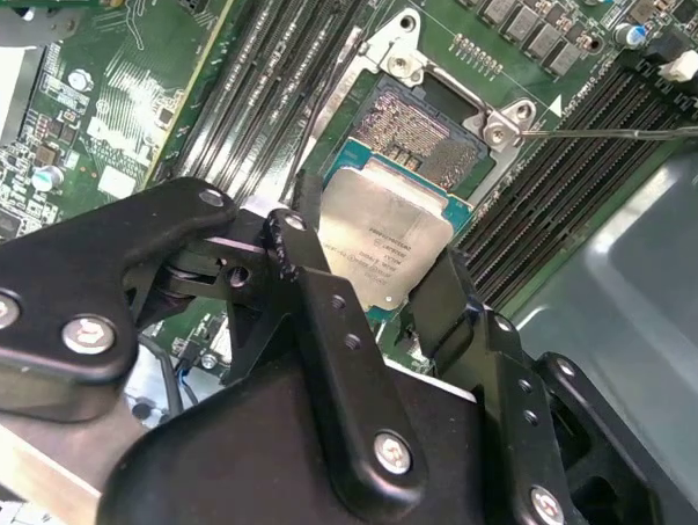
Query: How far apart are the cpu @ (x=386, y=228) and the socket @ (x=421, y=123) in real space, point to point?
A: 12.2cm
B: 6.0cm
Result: B
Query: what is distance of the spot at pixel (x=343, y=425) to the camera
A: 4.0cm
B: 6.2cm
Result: B
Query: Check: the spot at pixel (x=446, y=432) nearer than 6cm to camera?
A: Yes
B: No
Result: B
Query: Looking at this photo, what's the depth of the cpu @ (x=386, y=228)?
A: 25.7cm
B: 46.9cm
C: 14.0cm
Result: C
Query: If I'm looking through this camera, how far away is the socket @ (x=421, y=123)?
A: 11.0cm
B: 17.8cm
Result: B
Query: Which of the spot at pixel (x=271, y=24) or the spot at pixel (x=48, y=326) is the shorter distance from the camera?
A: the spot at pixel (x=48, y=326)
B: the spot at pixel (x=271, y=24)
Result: A
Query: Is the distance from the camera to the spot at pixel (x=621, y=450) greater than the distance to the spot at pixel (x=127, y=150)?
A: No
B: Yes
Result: A
